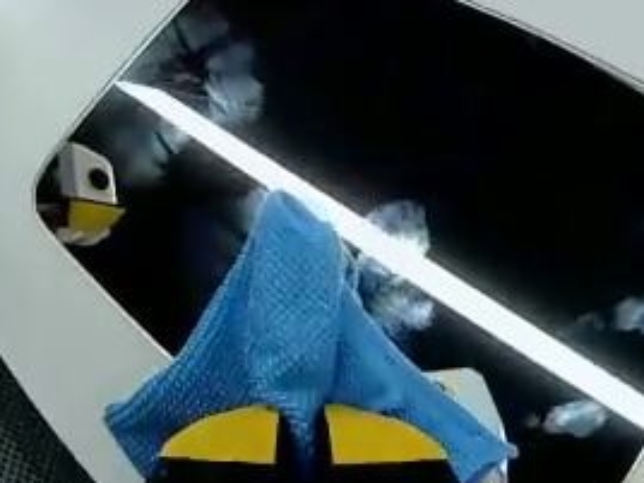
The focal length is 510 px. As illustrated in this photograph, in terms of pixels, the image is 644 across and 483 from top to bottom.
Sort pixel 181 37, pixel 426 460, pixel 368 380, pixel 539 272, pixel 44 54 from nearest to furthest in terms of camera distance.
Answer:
pixel 426 460 → pixel 368 380 → pixel 539 272 → pixel 181 37 → pixel 44 54

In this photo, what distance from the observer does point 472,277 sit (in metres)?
0.14

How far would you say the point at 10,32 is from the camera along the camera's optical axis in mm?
232

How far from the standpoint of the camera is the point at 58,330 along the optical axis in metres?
0.17

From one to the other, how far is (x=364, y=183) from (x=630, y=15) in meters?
0.13

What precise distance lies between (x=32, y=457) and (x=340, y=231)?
6.23 inches

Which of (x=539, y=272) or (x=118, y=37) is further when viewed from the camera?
(x=118, y=37)

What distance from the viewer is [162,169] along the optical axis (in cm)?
17.2

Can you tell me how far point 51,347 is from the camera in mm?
166

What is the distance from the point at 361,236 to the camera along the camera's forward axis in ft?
0.49

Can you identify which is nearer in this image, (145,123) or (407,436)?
(407,436)

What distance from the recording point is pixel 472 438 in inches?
4.58

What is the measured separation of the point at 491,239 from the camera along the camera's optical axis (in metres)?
0.14

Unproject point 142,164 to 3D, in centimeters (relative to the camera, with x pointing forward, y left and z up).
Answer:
(17.4, 6.5, 2.7)

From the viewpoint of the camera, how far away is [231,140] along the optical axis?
0.17m

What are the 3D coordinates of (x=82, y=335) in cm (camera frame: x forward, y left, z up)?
(16.4, 8.4, -3.5)

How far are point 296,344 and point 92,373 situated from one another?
0.09 m

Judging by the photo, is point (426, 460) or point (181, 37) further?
point (181, 37)

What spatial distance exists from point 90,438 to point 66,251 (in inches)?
2.80

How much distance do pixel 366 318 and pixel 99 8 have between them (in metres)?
0.21

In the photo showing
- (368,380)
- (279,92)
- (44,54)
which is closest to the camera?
(368,380)

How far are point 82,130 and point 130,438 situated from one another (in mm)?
129

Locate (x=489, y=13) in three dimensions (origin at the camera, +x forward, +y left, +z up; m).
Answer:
(0.165, -0.063, 0.082)
